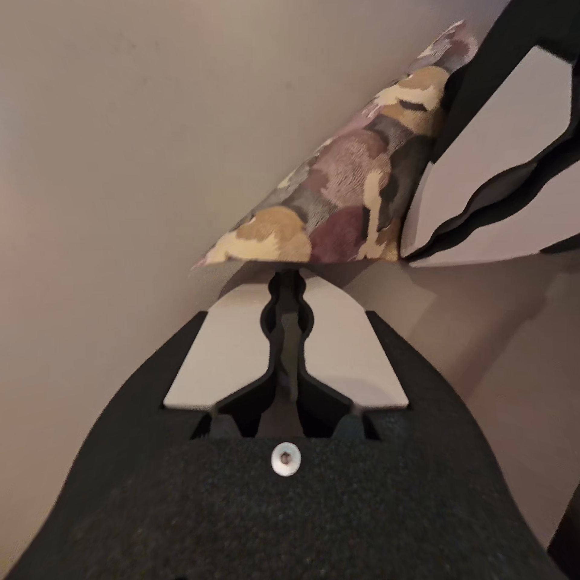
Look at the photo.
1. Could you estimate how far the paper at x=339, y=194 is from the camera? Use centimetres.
10.5 cm
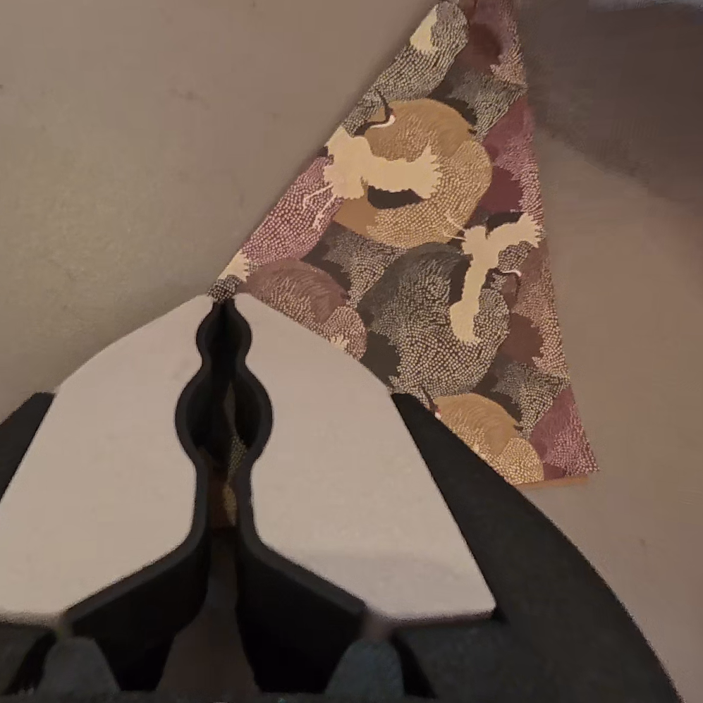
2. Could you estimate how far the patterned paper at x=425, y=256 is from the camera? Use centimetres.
16.2 cm
